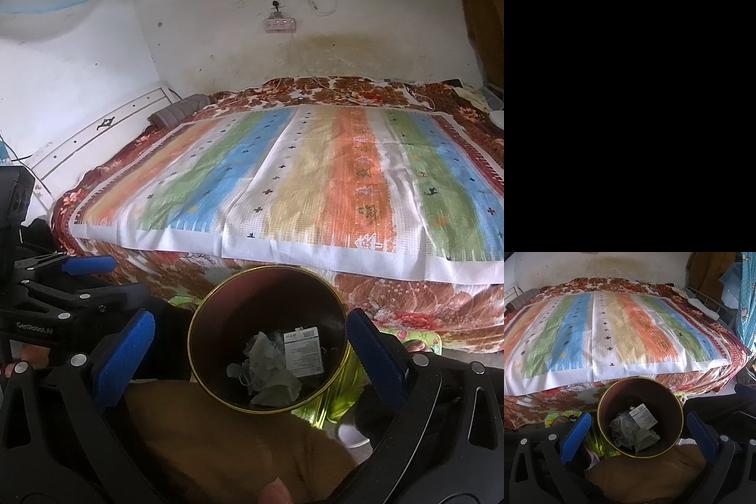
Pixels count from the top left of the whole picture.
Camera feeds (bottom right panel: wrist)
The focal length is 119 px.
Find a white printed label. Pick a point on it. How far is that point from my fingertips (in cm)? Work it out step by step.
Where the fingertips would meet: at (638, 411), depth ≈ 13.1 cm
White printed label: at (643, 412), depth ≈ 45.6 cm
Ahead = object depth - fingertip depth = 45.6 - 13.1 = 32.5 cm
Right of the fingertips ≈ 2.0 cm
Down from the fingertips ≈ 9.4 cm
Distance = √(ahead² + right² + down²) = √(32.5² + 2.0² + 9.4²) = 33.9 cm
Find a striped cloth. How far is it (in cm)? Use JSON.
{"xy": [597, 333], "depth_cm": 38.3}
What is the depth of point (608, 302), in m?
0.603
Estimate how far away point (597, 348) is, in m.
0.333
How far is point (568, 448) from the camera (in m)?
0.060
